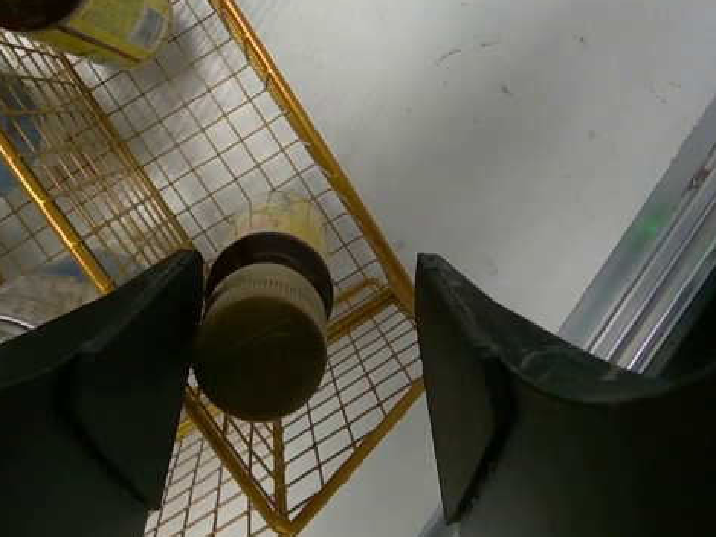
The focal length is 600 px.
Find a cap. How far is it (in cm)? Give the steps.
Position in the image: (258, 357)
Edge pixels: (260, 264), (260, 420)
Apparent size = 420 − 264 = 156 px
Actual size ≈ 3.4 cm
Distance = focal length × actual size ÷ apparent size = 600 × 3.4 ÷ 156 = 13.1 cm
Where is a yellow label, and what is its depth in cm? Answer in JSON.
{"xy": [119, 26], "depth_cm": 19.2}
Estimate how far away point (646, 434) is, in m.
0.04
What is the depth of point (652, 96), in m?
0.33
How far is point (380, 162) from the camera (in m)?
0.32
